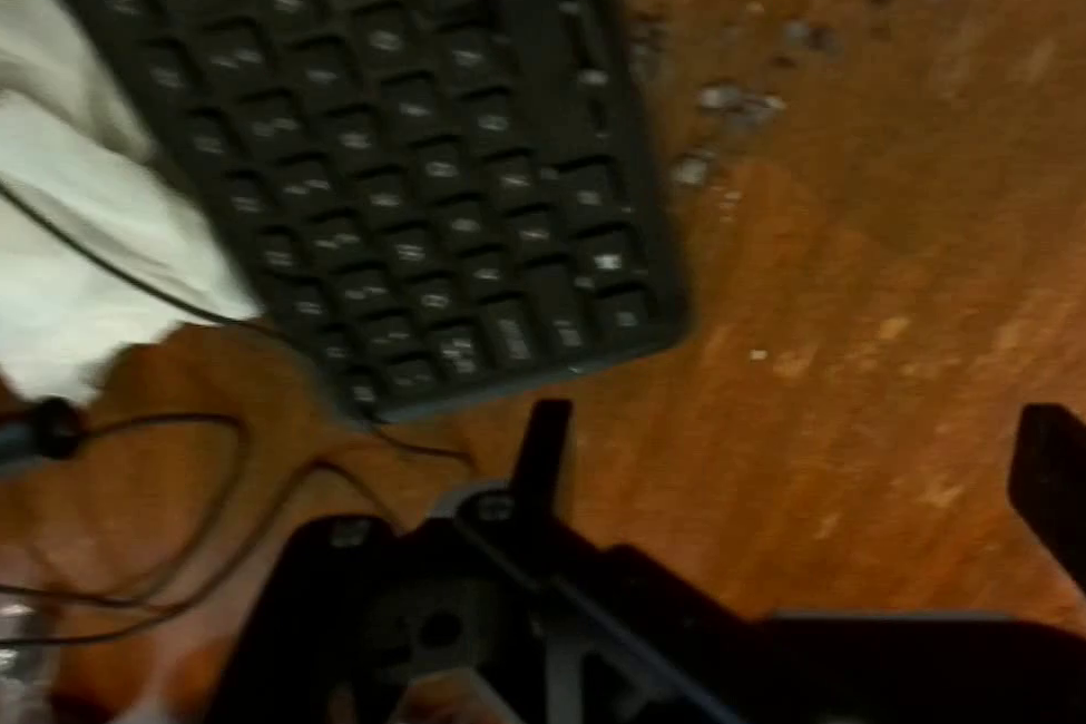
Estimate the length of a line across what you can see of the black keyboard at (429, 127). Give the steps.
Physical size ≈ 12.8 cm
Edges: (188, 186), (629, 79)
Size in the image = √((629 − 188)² + (186 − 79)²) = 454 px
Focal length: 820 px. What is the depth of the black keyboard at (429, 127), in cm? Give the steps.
Distance = focal length × physical size ÷ size in the image = 820 × 12.8 ÷ 454 = 23.1 cm
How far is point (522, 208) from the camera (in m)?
0.252
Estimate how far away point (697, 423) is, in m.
0.339
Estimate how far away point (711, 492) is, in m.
0.366
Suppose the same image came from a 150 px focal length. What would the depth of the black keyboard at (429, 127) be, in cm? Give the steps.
Distance = focal length × physical size ÷ size in the image = 150 × 12.8 ÷ 454 = 4.2 cm
